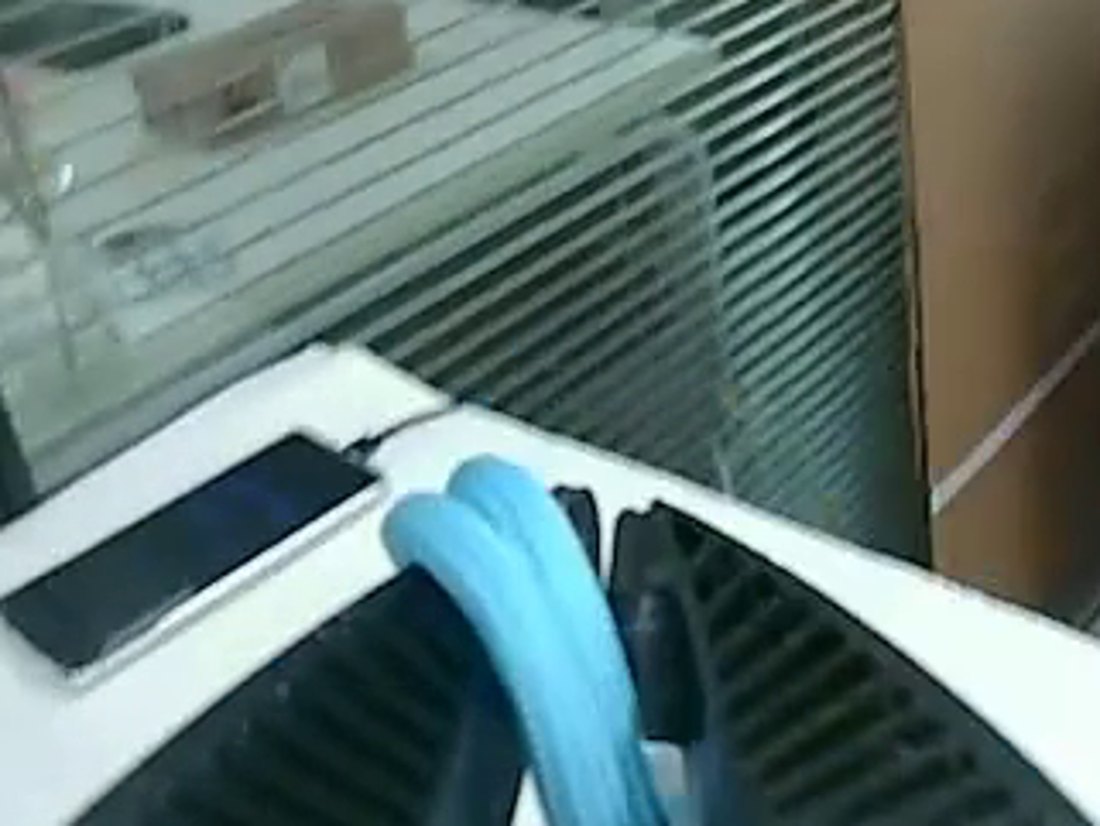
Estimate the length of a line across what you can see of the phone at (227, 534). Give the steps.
True size ≈ 14.9 cm
Endpoints: (31, 648), (352, 463)
Apparent size = √((352 − 31)² + (648 − 463)²) = 370 px
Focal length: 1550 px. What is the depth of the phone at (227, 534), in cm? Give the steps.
Distance from the camera = focal length × true size / apparent size = 1550 × 14.9 / 370 = 62.4 cm
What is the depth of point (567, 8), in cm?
95.1
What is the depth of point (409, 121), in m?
0.883
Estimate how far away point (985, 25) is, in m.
1.216
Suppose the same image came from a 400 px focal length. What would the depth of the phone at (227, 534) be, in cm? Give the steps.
Distance from the camera = focal length × true size / apparent size = 400 × 14.9 / 370 = 16.1 cm
